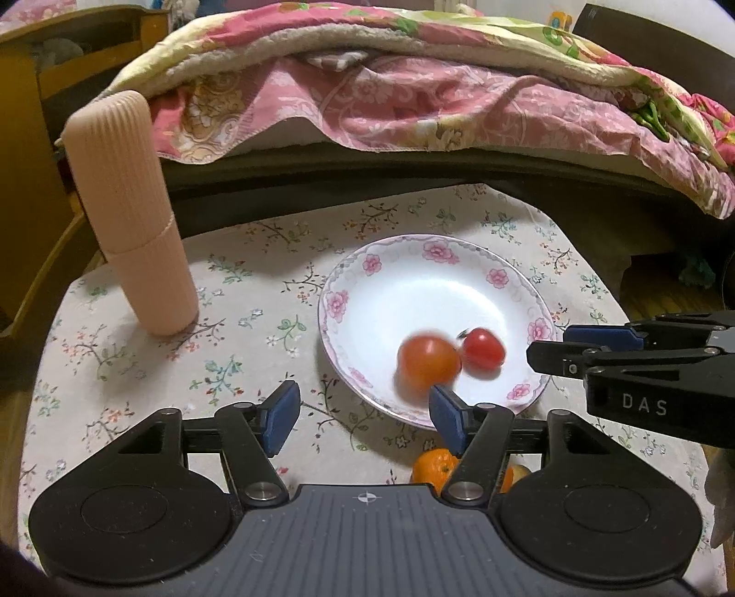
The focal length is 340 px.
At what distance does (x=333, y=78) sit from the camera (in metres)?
0.275

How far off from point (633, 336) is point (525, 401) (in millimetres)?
84

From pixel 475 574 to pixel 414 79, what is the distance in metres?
0.366

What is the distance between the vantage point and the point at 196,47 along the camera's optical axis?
221 mm

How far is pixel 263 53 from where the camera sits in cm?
24.1

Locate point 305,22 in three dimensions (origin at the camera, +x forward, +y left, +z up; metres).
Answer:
(0.235, 0.056, 0.267)

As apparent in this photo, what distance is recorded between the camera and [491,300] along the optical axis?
29.4 cm

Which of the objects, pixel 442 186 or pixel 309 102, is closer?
pixel 309 102

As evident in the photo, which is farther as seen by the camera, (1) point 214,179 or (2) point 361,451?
(1) point 214,179

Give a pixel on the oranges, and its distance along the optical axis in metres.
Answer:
(432, 464), 0.187 metres

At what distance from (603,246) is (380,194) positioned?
466mm

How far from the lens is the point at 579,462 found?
6.2cm

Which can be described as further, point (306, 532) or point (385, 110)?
point (385, 110)

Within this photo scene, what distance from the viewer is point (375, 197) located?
0.354 metres

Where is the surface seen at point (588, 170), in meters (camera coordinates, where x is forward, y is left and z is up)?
(0.410, -0.335, 0.209)

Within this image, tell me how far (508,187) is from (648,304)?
2.481ft

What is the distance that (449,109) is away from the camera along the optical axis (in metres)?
0.306

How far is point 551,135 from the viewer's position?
0.344 meters
